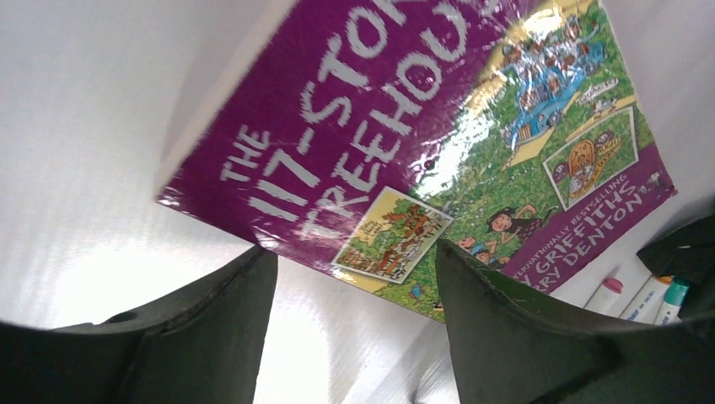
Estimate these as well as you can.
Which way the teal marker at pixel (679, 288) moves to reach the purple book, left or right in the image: left.
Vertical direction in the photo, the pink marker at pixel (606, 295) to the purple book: up.
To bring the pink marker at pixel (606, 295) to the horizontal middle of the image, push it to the left.
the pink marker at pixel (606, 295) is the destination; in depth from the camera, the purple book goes farther
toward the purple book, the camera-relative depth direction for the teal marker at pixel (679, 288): closer
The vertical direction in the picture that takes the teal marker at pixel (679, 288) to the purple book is up.
